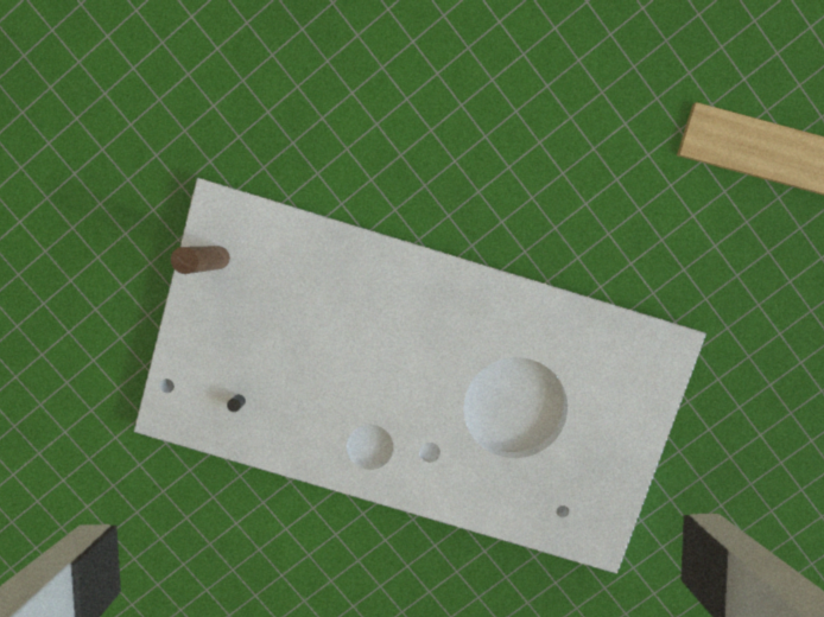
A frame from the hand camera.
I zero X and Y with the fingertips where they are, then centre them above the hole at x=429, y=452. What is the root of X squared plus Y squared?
Roughly 3 centimeters.
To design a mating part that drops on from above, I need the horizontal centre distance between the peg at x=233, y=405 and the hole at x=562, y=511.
Roughly 15 centimeters.
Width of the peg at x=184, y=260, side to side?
Roughly 1 centimeter.
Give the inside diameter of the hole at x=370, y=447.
Roughly 2 centimeters.
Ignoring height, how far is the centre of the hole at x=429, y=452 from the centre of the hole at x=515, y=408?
Roughly 4 centimeters.
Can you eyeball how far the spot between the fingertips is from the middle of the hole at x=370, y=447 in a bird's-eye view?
Roughly 4 centimeters.
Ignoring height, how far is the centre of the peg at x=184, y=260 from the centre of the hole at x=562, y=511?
Roughly 18 centimeters.
